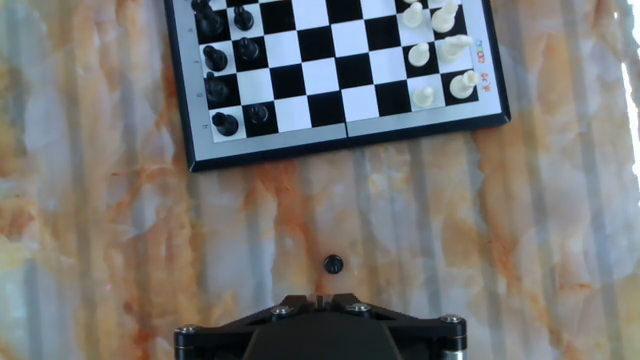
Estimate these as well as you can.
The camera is 32 centimeters above the table.
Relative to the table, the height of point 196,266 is 0 centimeters.
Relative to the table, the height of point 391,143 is 0 centimeters.
